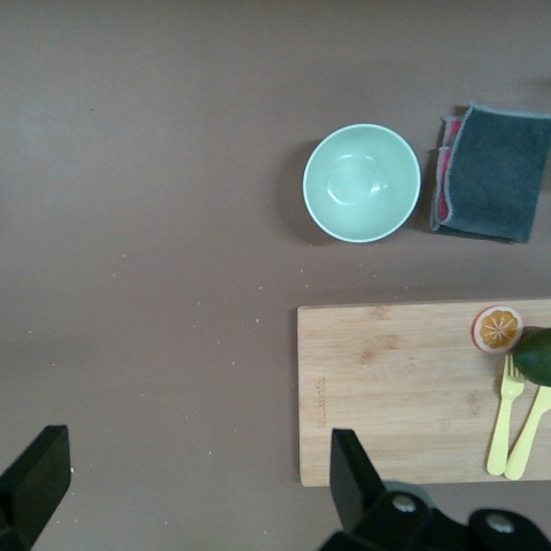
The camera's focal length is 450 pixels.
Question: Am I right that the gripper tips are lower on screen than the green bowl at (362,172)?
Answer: Yes.

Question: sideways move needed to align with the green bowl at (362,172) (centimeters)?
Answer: 16 centimeters right, roughly.

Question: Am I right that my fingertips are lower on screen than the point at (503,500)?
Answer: No.

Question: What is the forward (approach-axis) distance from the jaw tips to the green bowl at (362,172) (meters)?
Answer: The green bowl at (362,172) is 0.34 meters ahead.

